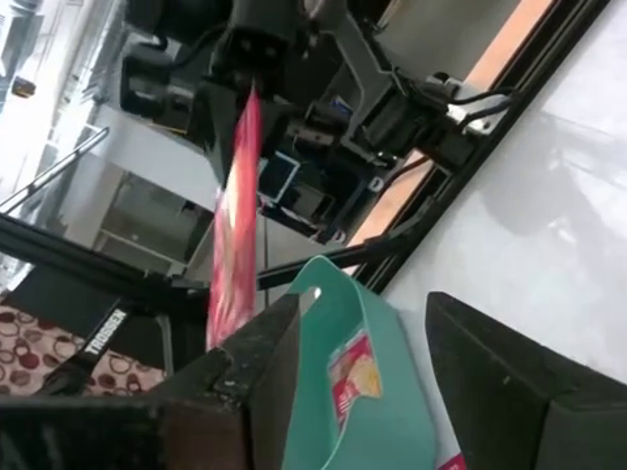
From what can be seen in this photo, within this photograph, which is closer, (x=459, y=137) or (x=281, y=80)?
(x=281, y=80)

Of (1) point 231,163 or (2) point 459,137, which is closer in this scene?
(1) point 231,163

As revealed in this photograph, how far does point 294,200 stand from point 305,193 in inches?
3.10

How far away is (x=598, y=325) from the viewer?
30.6 cm

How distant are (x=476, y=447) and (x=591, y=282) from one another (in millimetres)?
311

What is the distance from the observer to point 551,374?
63 mm

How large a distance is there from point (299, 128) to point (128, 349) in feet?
8.41

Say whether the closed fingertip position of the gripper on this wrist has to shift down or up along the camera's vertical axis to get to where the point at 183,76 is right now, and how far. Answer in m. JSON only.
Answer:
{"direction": "up", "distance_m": 0.139}

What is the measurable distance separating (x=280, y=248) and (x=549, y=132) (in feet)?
10.36

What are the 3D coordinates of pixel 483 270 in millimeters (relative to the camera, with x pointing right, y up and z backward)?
(177, -37, -434)

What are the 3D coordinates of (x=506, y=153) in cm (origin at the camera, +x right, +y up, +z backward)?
(22.4, 9.5, -48.5)

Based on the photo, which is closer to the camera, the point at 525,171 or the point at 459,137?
the point at 525,171

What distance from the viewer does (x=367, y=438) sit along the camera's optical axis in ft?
1.08

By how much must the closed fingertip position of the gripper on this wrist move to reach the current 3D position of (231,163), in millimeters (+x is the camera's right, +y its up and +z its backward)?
(-69, 69, -186)

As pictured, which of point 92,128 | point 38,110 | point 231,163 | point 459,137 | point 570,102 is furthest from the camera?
point 92,128

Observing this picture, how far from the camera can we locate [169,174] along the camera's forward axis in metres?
4.55

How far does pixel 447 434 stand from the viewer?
0.38m

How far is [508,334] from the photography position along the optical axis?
78mm

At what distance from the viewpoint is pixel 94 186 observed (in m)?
4.41

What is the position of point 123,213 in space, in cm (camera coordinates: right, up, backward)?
(-202.5, 22.9, -451.4)

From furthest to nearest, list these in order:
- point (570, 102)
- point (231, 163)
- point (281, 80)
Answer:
1. point (570, 102)
2. point (281, 80)
3. point (231, 163)

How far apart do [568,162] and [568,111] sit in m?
0.07

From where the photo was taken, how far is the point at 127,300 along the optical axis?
53.9 cm

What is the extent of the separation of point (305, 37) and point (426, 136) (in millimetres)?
241

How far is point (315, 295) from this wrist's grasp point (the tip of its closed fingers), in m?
0.46

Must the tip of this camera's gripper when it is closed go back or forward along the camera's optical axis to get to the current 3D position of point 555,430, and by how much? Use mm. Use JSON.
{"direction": "back", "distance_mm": 53}

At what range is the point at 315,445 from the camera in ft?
1.62
